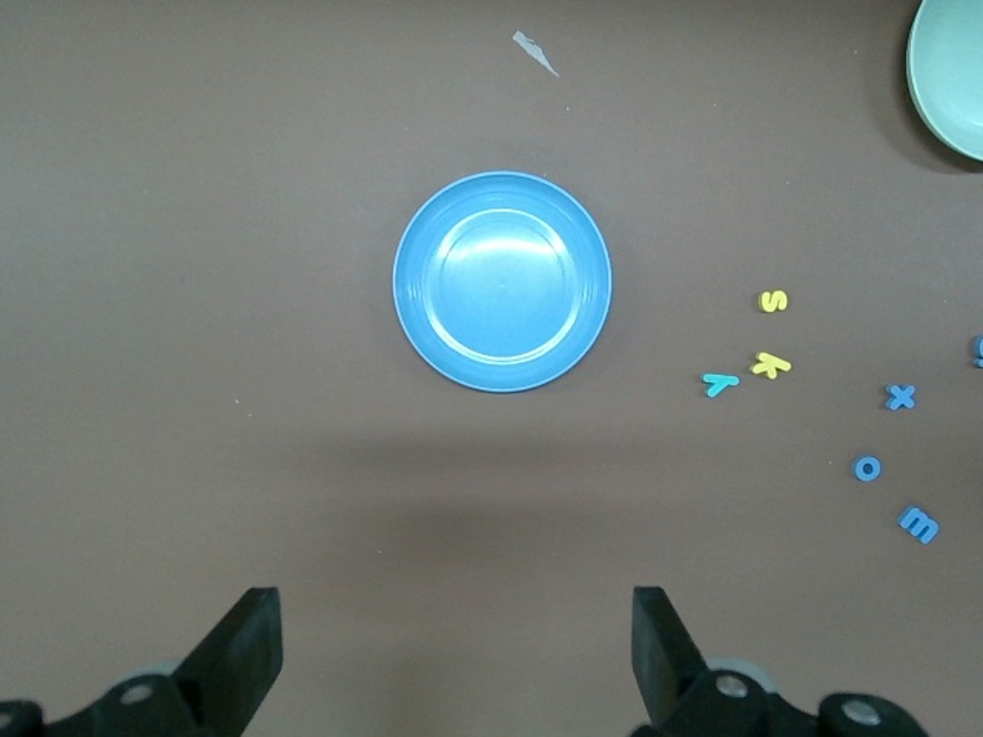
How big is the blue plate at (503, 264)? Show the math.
Actual size ≈ 19.6 cm
Edge pixels: (502, 172), (502, 390)
Size in pixels = 390 - 172 = 218 px
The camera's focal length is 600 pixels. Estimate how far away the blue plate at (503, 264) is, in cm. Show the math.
Distance from the camera = focal length × actual size / size in pixels = 600 × 19.6 / 218 = 53.9 cm
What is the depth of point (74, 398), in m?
0.569
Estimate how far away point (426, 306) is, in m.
0.551
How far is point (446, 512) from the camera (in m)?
0.586
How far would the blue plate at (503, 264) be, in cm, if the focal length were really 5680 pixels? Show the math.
Distance from the camera = focal length × actual size / size in pixels = 5680 × 19.6 / 218 = 510.7 cm
